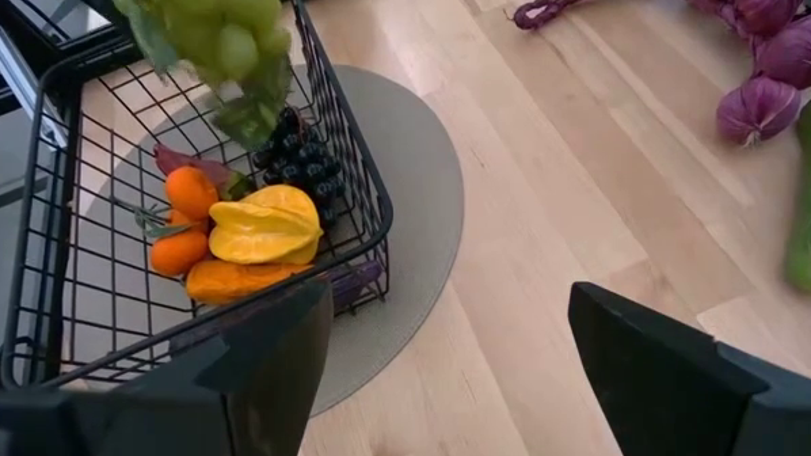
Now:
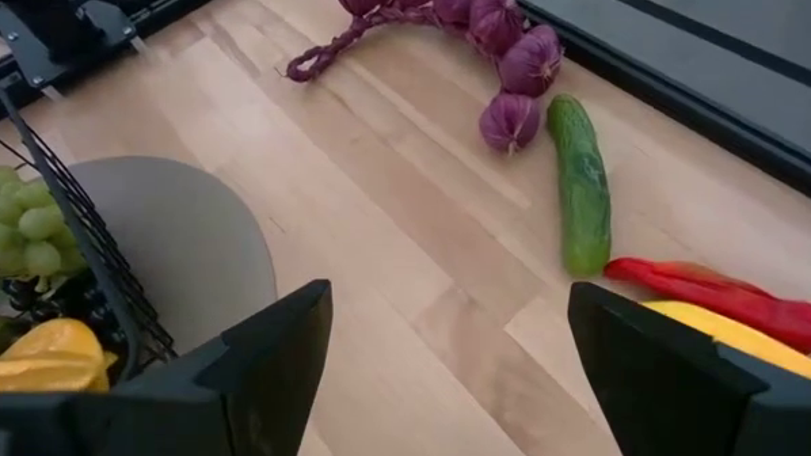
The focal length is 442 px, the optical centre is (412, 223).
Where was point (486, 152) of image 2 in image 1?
[712, 138]
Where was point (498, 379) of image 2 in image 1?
hidden
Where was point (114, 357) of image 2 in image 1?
[322, 231]
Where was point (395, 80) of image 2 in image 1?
[622, 45]
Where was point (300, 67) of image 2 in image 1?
[528, 13]
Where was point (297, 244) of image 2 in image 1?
[493, 180]
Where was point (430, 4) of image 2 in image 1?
out of view
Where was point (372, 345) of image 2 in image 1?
[550, 291]
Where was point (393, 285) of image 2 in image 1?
[583, 242]
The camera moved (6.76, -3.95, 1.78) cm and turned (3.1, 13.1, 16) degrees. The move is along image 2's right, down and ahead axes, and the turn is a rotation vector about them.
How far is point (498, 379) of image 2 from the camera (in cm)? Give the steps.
Same point in image 1: hidden, so can't triangulate
Depth by eye ≈ 29.3 cm
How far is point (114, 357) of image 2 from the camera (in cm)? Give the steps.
Same point in image 1: (322, 231)
Lens distortion: small
With the camera's turn undone = (322, 231) rotated by (-3.1, -13.1, -16) degrees = (220, 298)
Disparity in x = 220 - 114 = 106 px
Pixels from centre = 220 - 412 = -192 px
Depth = (focal length · move right - pixels from centre · move ahead) / disparity = (442 · 6.76 - (-192) · 1.78) / 106 = (2987.92 - (-341.76)) / 106 = 3329.68 / 106 = 31.4 cm
